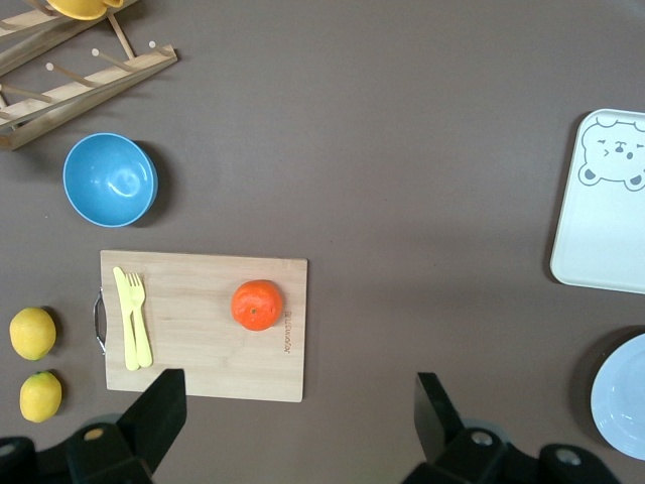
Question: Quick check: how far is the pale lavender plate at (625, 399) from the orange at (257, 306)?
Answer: 24.1 in.

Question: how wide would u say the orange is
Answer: 3.0 in.

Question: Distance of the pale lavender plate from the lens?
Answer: 24.8 in.

